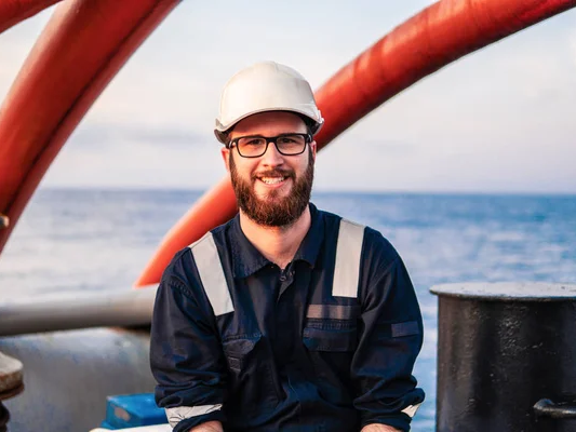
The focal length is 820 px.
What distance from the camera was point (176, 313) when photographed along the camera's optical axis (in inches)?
107

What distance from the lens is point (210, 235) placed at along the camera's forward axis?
2.89 meters

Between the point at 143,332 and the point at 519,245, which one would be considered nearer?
the point at 143,332

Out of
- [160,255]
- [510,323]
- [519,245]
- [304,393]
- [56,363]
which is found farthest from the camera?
[519,245]

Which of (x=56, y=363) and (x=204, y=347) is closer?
(x=204, y=347)

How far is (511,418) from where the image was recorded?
14.3ft

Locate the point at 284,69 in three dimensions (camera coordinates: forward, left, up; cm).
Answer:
(277, 1, 49)

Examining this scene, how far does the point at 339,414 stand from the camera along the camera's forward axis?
2.73 m

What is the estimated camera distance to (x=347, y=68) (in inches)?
209

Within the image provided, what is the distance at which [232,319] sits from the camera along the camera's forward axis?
2725 mm

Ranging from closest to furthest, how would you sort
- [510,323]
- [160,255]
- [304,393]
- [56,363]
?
1. [304,393]
2. [510,323]
3. [56,363]
4. [160,255]

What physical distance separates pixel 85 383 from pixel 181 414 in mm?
3134

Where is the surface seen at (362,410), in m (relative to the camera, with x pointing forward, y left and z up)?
(2.76, -0.25, -0.66)

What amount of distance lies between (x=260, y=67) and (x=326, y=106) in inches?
107

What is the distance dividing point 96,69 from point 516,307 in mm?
2979

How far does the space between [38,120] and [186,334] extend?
3.27m

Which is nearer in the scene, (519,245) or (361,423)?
(361,423)

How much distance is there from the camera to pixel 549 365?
4.31m

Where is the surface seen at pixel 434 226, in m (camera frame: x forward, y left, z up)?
(43.72, -7.82, -0.55)

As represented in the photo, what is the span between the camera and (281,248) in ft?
9.23

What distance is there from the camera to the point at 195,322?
2714 mm

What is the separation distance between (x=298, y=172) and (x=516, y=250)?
31.7 metres

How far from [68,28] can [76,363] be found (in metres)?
2.26
